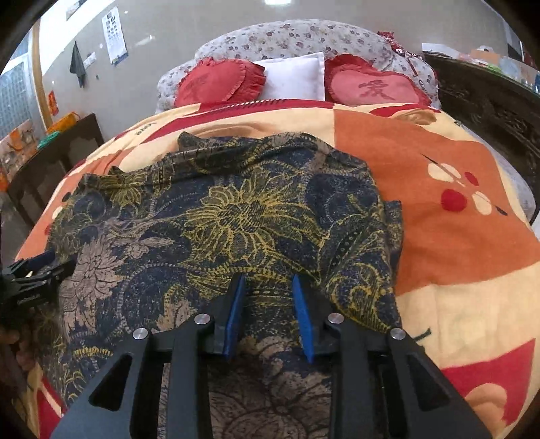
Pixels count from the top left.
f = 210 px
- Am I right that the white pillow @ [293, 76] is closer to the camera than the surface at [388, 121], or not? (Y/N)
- N
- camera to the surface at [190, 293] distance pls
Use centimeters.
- 11.3 cm
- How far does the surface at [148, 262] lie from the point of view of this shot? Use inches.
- 5.1 in
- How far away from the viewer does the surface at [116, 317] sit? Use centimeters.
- 9.5 cm
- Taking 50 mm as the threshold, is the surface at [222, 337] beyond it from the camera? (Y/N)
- Y
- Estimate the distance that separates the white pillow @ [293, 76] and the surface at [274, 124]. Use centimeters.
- 55.4 cm
